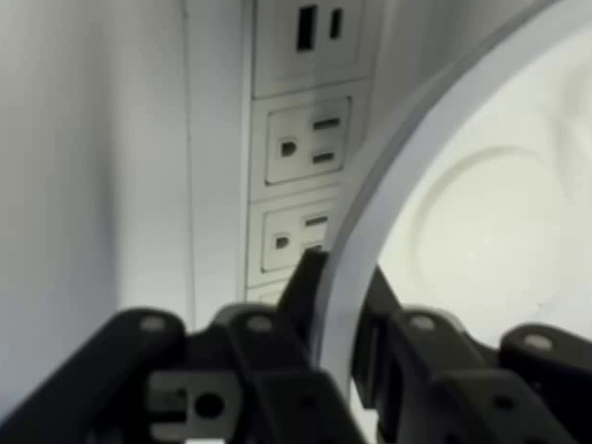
Does the gap between the lens and the outlet strip at <312, 119> exceed 40 centimetres?
A: Yes
B: No
B
The surface at <422, 358> vs the surface at <309, 400>: is the first one nearer the camera?
A: No
B: Yes
A
In this picture, how far from the camera is the surface at <259, 49>?
A: 38 centimetres
B: 19 centimetres
B
Determine whether the surface at <368, 333> or the surface at <159, 243> is closer to the camera.
A: the surface at <368, 333>
B: the surface at <159, 243>
A
Of the surface at <217, 25> and the surface at <99, 441>, which sits deeper in the scene?
A: the surface at <99, 441>
B: the surface at <217, 25>
B
Please determine how far apart the surface at <159, 243> and the outlet strip at <312, 119> are.
A: 2 centimetres
B: 1 centimetre
C: 6 centimetres
D: 4 centimetres
C
